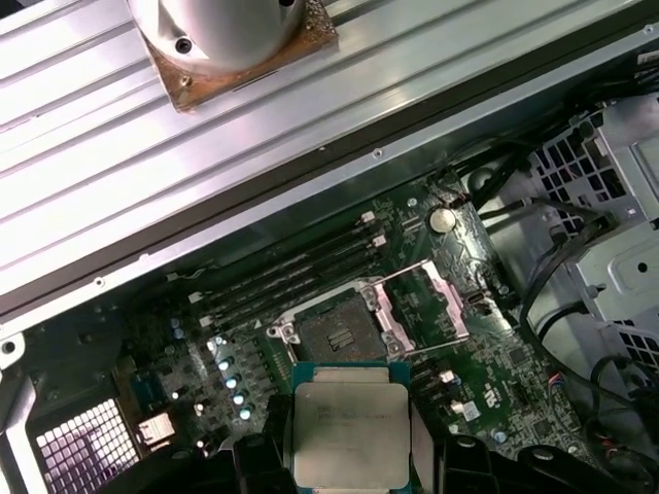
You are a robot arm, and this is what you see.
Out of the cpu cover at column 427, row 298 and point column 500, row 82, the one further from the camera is the cpu cover at column 427, row 298.
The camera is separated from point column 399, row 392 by 15.1 cm.
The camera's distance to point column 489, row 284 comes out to 32.6 cm.
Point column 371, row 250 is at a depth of 32.7 cm.
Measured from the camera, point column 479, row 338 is 32.4 cm away.
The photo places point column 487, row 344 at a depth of 32.3 cm.
